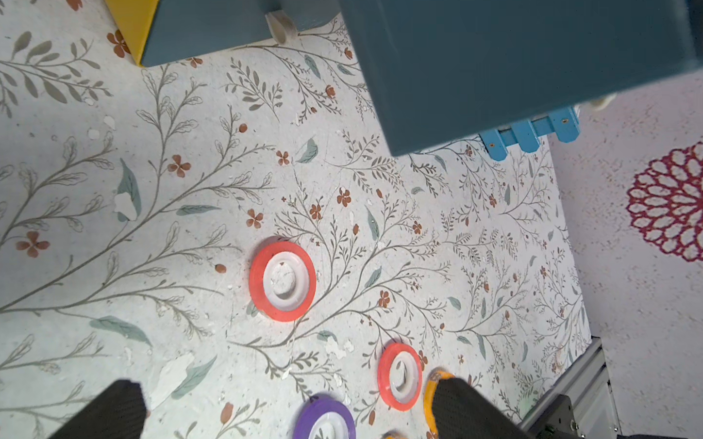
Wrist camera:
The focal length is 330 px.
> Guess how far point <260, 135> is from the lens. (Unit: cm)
24.0 centimetres
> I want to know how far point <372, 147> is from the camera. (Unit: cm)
32.5 centimetres
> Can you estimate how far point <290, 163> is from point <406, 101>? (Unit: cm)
17.7 centimetres
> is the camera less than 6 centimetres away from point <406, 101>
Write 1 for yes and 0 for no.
0
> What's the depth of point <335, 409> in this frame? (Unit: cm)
25.4 centimetres
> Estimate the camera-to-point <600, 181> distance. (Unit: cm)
68.8 centimetres
